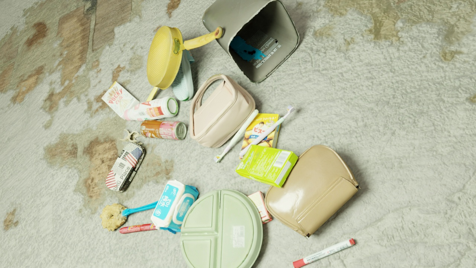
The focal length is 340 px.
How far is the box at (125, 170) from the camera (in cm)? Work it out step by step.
Endpoints: (138, 143), (113, 190)
Real span ≈ 16.8 cm
Apparent span = sqrt((138 - 113)^2 + (190 - 143)^2) = 53 px
Distance = focal length * real span / apparent span = 340 * 16.8 / 53 = 107.8 cm
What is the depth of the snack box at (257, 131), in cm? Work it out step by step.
Endpoints: (242, 149), (281, 117)
Real span ≈ 13.7 cm
Apparent span = sqrt((281 - 242)^2 + (149 - 117)^2) = 50 px
Distance = focal length * real span / apparent span = 340 * 13.7 / 50 = 93.2 cm
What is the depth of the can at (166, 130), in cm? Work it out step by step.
Endpoints: (140, 128), (187, 131)
Real span ≈ 14.8 cm
Apparent span = sqrt((187 - 140)^2 + (131 - 128)^2) = 47 px
Distance = focal length * real span / apparent span = 340 * 14.8 / 47 = 107.1 cm
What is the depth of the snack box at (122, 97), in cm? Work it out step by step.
Endpoints: (110, 86), (133, 106)
Real span ≈ 11.2 cm
Apparent span = sqrt((133 - 110)^2 + (106 - 86)^2) = 30 px
Distance = focal length * real span / apparent span = 340 * 11.2 / 30 = 126.9 cm
